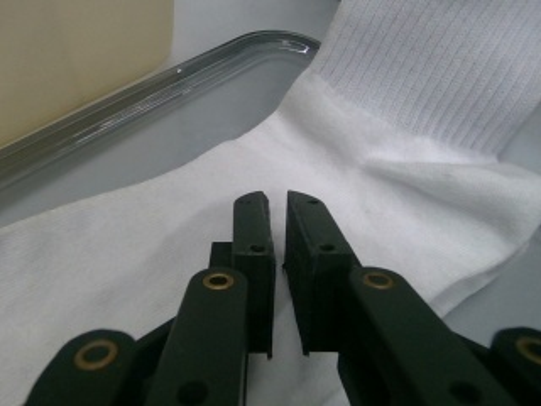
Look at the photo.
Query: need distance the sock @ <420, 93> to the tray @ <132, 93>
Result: 0.105 m
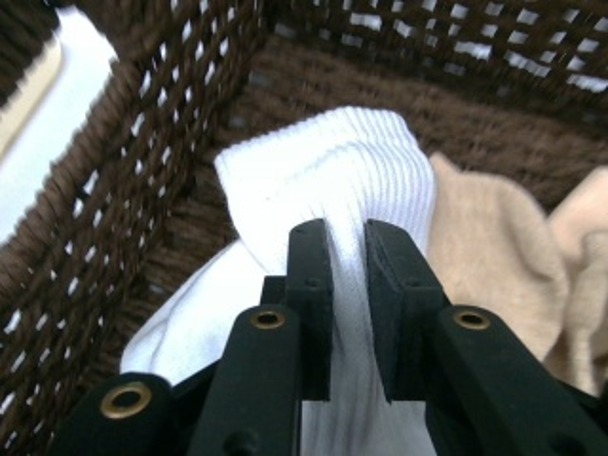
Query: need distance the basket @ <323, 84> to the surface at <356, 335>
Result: 0.130 m
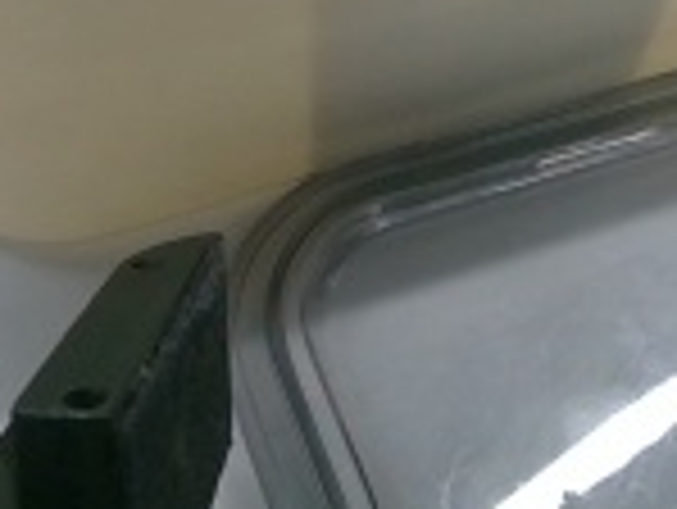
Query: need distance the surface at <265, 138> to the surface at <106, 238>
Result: 0.029 m
